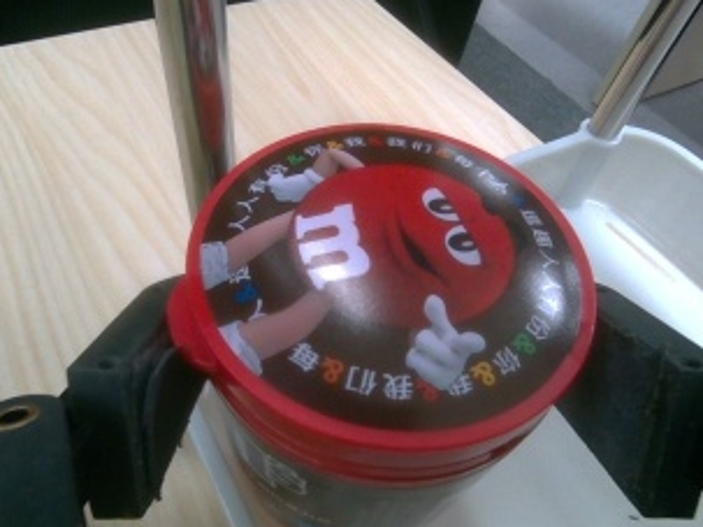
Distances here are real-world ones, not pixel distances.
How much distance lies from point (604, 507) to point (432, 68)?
0.30 m

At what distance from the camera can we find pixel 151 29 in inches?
13.85

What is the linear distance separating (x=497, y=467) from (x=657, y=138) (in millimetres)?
145

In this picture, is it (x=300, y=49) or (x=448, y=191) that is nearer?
(x=448, y=191)

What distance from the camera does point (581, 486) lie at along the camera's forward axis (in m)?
0.15

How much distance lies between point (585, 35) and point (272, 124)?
162.7 centimetres

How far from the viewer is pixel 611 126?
0.20 meters

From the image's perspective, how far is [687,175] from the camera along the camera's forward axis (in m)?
0.20

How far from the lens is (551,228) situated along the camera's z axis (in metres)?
0.07

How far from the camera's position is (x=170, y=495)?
0.17 metres

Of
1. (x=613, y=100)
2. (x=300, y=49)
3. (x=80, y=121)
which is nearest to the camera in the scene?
(x=613, y=100)

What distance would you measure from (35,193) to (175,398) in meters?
0.23

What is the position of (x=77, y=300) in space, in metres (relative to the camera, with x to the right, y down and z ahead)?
(-0.120, 0.016, 0.214)

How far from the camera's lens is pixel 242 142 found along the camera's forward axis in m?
0.29

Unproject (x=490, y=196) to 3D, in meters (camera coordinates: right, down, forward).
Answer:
(0.020, -0.010, 0.076)

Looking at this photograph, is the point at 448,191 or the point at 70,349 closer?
the point at 448,191

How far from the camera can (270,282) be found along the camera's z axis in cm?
6.3

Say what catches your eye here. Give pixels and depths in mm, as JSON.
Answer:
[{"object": "chrome post", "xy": [193, 96], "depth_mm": 94}]
